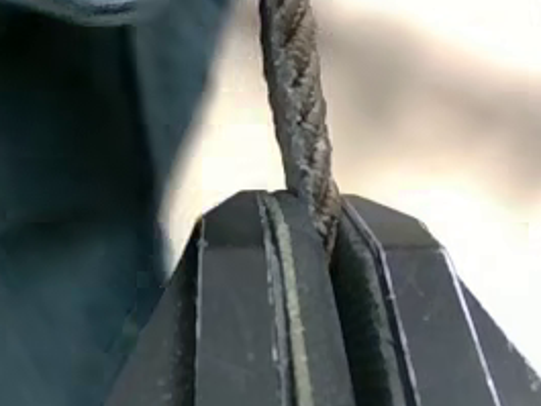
### the depth at the spot at pixel column 484, row 166? I need it in cm. Answer in JSON.
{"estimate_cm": 23.7}

### I'm checking: the braided belt at column 292, row 88 further than 4 cm from the camera? Answer in JSON.
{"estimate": true}

### Need depth of the spot at pixel column 113, row 398 from the camera. I need it in cm. Answer in JSON.
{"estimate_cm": 6.4}

### Say which is more distant from the camera: the spot at pixel column 346, row 223 or the spot at pixel column 441, row 64. Answer in JSON.
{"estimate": "spot at pixel column 441, row 64"}

### Is the spot at pixel column 386, row 276 out past 3 cm from the camera? Answer in JSON.
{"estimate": true}

### Is the spot at pixel column 452, row 315 out past 3 cm from the camera? Answer in JSON.
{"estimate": true}

### Please give distance of the braided belt at column 292, row 88 from the spot at pixel column 441, row 64. I need it in cm. Answer in JSON.
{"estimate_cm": 17.5}

